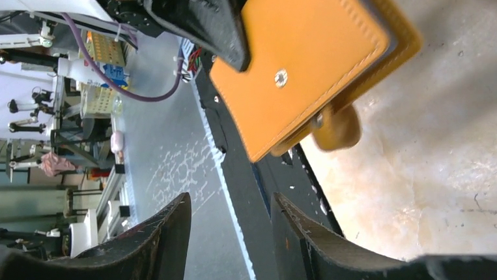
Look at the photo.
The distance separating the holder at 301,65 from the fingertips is 7.4 cm.
